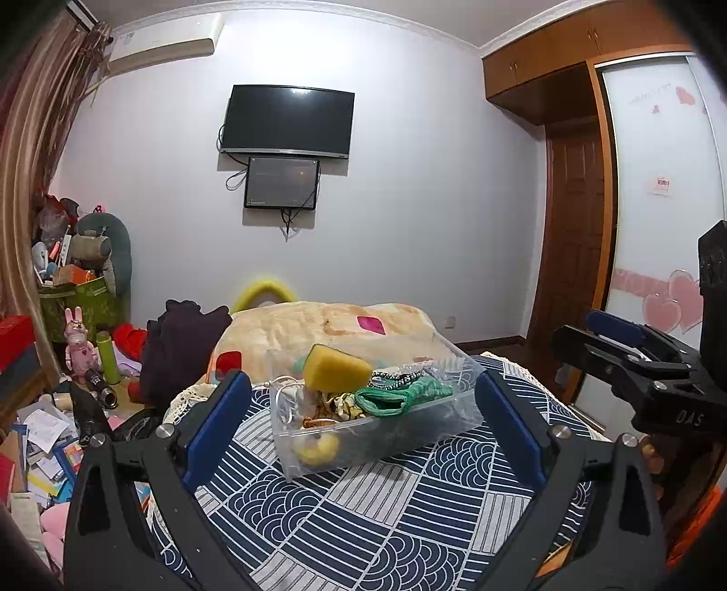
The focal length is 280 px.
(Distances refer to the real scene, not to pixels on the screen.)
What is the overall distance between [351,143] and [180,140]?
104.1 centimetres

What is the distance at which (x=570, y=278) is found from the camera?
1783 millimetres

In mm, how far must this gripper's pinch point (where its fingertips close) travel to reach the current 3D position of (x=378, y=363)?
293

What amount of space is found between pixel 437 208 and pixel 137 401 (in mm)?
1892

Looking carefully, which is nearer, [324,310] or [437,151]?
[324,310]

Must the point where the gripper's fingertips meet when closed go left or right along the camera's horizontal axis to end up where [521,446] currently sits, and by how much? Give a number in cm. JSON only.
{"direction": "right", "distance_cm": 5.4}

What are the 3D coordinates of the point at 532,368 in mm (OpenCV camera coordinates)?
(1358, 599, 1908)

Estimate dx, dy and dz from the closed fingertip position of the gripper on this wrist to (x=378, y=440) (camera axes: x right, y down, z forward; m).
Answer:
(0.015, 0.112, 0.123)

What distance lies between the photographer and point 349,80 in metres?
1.380

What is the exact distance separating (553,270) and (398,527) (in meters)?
2.398

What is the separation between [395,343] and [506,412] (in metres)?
0.329

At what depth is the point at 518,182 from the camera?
6.349 ft

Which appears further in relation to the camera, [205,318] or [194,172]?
[194,172]

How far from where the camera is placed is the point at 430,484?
23.2 centimetres

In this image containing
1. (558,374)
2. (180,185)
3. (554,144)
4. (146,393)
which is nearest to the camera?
(146,393)

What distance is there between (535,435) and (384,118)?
1848mm

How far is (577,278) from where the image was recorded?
1710 mm

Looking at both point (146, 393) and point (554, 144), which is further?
point (554, 144)

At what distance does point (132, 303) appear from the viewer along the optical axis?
1301 millimetres

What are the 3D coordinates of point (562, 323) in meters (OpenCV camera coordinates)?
(1.623, 0.235, 1.864)

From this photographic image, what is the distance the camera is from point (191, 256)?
4.543ft

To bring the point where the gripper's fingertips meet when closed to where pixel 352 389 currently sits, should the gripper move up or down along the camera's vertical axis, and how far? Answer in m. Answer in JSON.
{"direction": "down", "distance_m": 0.061}

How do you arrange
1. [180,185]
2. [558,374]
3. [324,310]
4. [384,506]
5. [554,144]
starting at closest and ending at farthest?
1. [384,506]
2. [324,310]
3. [180,185]
4. [558,374]
5. [554,144]

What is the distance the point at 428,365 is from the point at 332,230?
1.294 metres

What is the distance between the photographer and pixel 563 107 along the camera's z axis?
139.0 cm

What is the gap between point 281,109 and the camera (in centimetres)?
126.6

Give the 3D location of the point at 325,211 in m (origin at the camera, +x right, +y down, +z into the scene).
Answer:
(-0.226, -0.481, 1.563)
